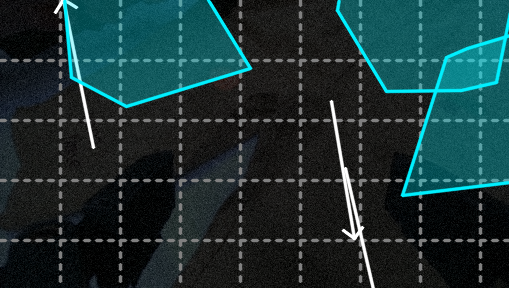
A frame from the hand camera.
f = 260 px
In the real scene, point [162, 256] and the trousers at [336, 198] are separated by 107mm, point to point.
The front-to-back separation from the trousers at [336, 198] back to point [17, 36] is 130mm.
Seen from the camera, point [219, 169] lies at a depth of 178mm.
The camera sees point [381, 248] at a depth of 134mm.
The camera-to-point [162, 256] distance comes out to 151mm.
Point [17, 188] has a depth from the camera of 198mm.
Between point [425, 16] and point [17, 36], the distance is 416mm.
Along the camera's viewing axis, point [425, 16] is 233mm out.
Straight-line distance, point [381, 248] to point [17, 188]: 256mm.
